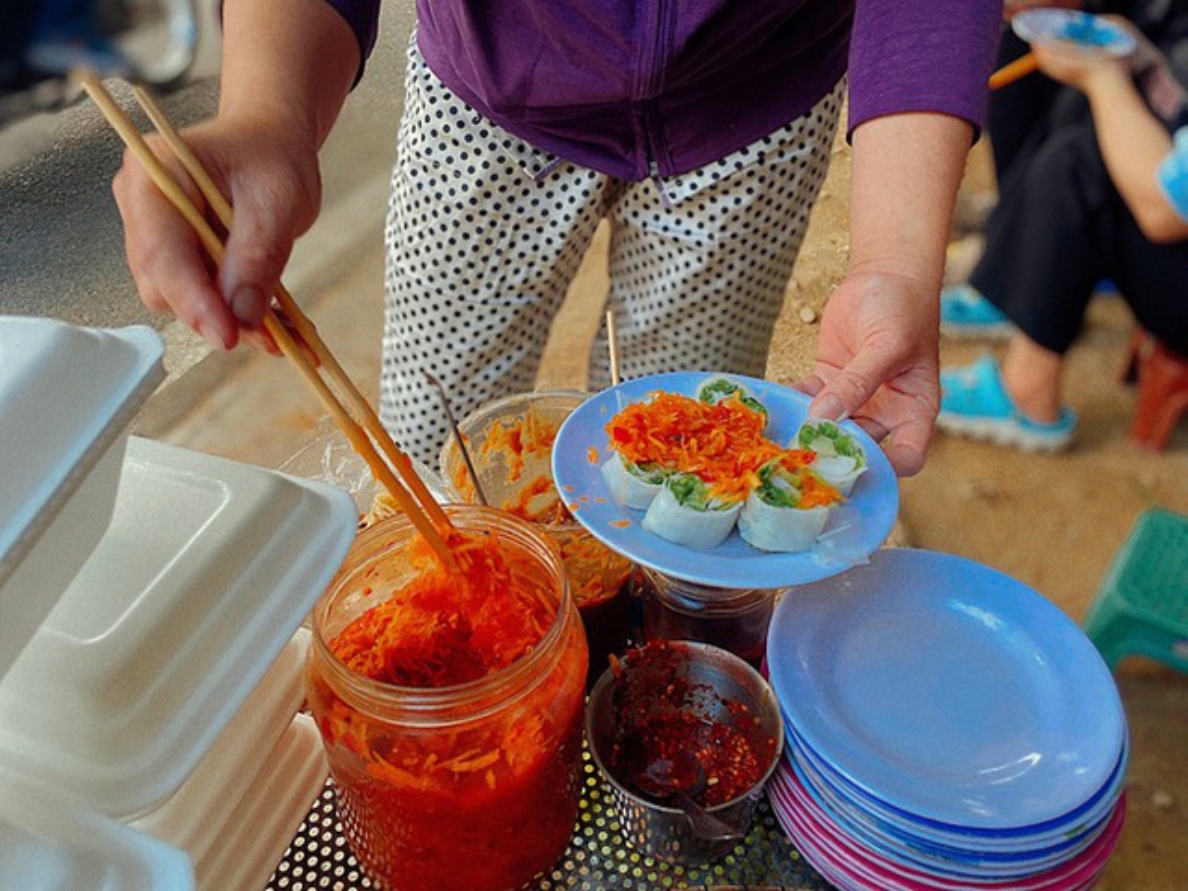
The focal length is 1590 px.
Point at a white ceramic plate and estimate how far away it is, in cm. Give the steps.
Position in the image: (949, 691)
Endpoints: (774, 617), (1116, 761)
Span in the image = √((1116 - 774)² + (761 - 617)²) = 371 px
Physical span ≈ 18.5 cm
Distance = focal length · physical span / span in the image = 1590 · 18.5 / 371 = 79.3 cm
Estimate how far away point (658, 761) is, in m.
0.766
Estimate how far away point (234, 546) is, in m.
0.680
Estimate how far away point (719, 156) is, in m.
1.040
